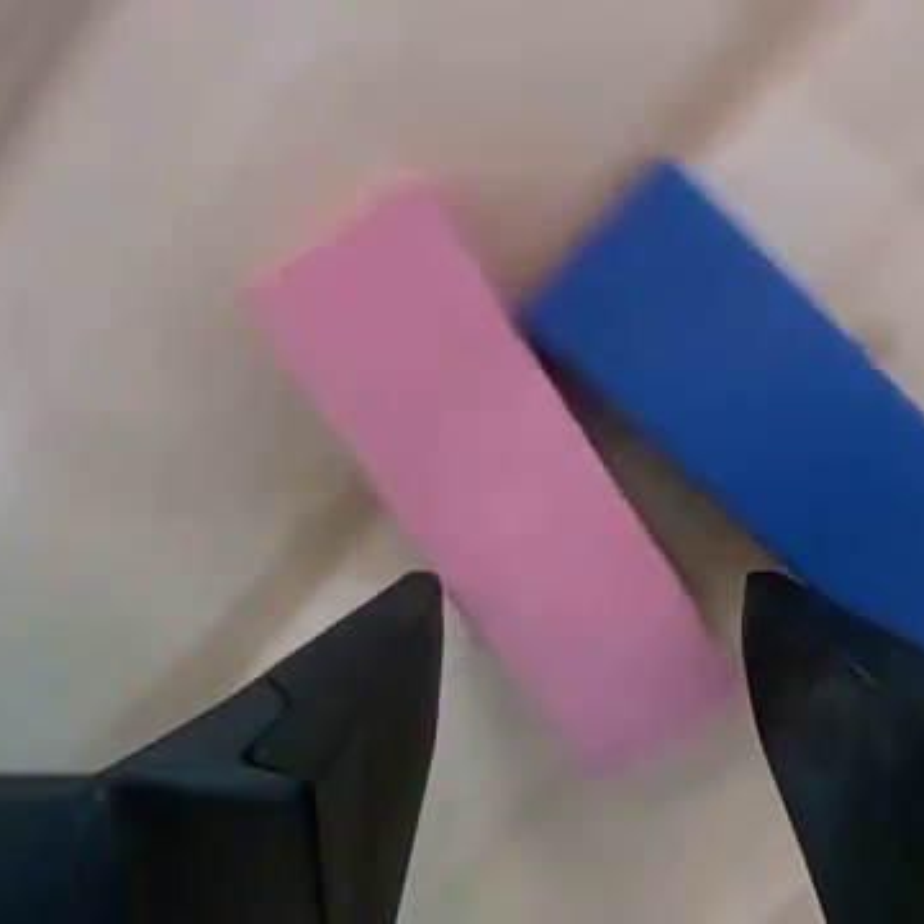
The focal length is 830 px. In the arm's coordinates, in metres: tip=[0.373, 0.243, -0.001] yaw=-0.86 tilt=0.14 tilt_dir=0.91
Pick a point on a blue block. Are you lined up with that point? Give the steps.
Blue block: at (791, 450)
Where the gripper would land: (603, 613)
Error right in the image ≈ 0.020 m
Error up in the image ≈ 0.025 m
Image right, in the arm's axes = (cos(yaw), sin(yaw)) = (cos(-0.86), sin(-0.86)) = (0.652, -0.758)
Image up, in the arm's axes = (-sin(yaw), cos(yaw)) = (0.758, 0.652)
Move = error right * image right + error up * image up = 0.020 * (0.652, -0.758) + 0.025 * (0.758, 0.652) = (0.032, 0.001) m
Goal = tip + move = (0.373, 0.243) + (0.032, 0.001) = (0.405, 0.244) m
Length of the move = sqrt(0.032^2 + 0.001^2) = 0.032 m
Lined up (within 0.02 m)? 0.032 >= 0.02, so no
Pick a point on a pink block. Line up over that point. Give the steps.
Pink block: at (470, 463)
Where the gripper would land: (603, 613)
Error right in the image ≈ -0.016 m
Error up in the image ≈ 0.023 m
Image right, in the arm's axes = (cos(yaw), sin(yaw)) = (cos(-0.86), sin(-0.86)) = (0.652, -0.758)
Image up, in the arm's axes = (-sin(yaw), cos(yaw)) = (0.758, 0.652)
Move = error right * image right + error up * image up = -0.016 * (0.652, -0.758) + 0.023 * (0.758, 0.652) = (0.007, 0.027) m
Goal = tip + move = (0.373, 0.243) + (0.007, 0.027) = (0.380, 0.270) m
Length of the move = sqrt(0.007^2 + 0.027^2) = 0.028 m
Lined up before the move (within 0.02 m)? 0.028 >= 0.02, so no
